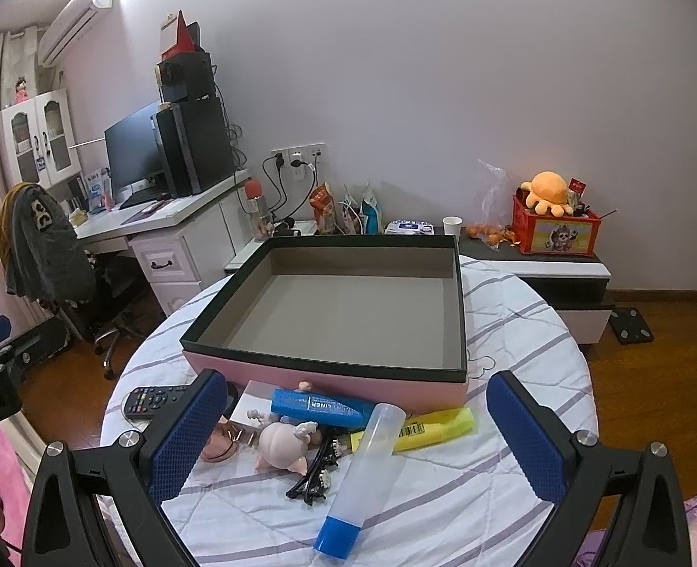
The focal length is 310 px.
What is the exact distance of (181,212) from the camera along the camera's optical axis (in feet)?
2.997

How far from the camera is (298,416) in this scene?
0.233 metres

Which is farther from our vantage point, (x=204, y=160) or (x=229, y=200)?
(x=229, y=200)

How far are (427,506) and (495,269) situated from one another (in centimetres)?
33.8

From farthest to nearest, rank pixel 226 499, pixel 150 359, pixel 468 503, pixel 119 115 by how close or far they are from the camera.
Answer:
pixel 119 115 → pixel 150 359 → pixel 226 499 → pixel 468 503

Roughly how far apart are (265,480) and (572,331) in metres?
1.205

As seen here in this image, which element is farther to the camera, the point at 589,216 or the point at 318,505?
the point at 589,216

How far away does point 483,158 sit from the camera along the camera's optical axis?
1.061 metres

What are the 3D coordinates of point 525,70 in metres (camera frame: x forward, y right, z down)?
(0.822, 0.658, -0.803)

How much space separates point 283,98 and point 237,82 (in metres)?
0.245

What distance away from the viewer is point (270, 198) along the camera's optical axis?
53.35 inches

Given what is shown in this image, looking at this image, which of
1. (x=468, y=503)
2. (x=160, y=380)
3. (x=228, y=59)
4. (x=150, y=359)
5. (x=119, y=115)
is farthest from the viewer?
(x=119, y=115)

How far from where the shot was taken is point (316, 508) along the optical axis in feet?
0.620

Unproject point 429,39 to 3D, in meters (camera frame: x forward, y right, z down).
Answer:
(0.855, 0.292, -0.900)

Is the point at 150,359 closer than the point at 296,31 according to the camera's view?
Yes

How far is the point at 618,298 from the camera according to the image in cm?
120.1

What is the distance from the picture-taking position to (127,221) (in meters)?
1.001

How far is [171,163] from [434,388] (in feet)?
3.908

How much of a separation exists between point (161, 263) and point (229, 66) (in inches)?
34.83

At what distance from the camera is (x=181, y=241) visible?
3.059 ft

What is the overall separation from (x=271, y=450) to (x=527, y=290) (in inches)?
13.89

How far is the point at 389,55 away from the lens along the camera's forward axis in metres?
0.925

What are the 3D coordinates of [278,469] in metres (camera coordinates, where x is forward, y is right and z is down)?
(0.220, -0.058, 0.153)
